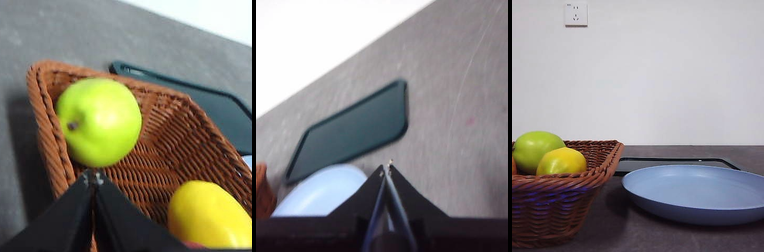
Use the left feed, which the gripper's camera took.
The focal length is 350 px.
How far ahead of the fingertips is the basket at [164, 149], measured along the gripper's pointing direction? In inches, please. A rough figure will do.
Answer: approximately 9 in
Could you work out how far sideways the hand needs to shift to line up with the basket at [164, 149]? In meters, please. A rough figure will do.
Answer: right 0.08 m
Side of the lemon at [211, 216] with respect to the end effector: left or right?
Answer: right
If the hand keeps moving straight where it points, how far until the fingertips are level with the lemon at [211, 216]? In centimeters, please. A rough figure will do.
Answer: approximately 8 cm
